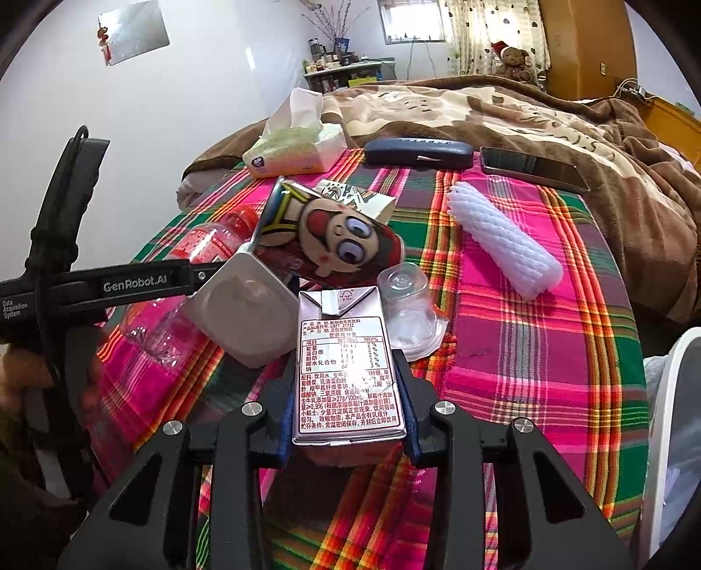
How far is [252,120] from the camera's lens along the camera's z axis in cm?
150.2

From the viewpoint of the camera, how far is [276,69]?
1.52 meters

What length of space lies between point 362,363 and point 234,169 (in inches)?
20.27

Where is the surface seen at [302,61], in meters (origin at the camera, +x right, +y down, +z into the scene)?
(-0.360, -2.038, 1.739)

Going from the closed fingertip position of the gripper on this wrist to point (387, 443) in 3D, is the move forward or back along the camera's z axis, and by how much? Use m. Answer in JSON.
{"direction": "back", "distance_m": 0.051}

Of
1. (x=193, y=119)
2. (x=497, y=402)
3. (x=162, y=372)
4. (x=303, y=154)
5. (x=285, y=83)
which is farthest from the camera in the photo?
(x=285, y=83)

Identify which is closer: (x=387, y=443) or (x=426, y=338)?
(x=387, y=443)

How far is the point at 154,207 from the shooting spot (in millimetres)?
1067

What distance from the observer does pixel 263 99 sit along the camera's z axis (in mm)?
1528

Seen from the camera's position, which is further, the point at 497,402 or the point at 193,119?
the point at 193,119

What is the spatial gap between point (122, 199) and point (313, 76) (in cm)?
192.5

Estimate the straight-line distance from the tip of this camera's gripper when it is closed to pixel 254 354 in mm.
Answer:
56

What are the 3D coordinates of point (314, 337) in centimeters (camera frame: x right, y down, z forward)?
(-1.1, 1.8, 10.4)

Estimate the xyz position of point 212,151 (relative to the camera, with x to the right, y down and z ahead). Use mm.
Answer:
(-388, -415, 657)

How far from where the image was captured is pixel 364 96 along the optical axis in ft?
3.43

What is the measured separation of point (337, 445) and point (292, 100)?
15.42 inches

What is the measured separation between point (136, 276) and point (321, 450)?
109mm

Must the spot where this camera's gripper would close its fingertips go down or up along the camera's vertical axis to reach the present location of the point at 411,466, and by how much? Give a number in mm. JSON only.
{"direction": "down", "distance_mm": 47}

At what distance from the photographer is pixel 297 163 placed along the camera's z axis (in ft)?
1.13

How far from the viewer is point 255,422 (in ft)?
0.23

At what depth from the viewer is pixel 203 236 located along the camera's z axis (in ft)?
0.60

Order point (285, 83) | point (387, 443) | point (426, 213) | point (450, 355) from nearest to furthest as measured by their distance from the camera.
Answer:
1. point (387, 443)
2. point (450, 355)
3. point (426, 213)
4. point (285, 83)

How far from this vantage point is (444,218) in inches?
9.04

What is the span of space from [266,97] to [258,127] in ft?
4.55

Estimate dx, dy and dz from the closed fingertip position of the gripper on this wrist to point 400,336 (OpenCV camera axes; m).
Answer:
(0.032, -0.010, 0.027)

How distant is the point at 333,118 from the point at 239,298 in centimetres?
63.4

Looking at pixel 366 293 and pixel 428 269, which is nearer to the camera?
pixel 366 293
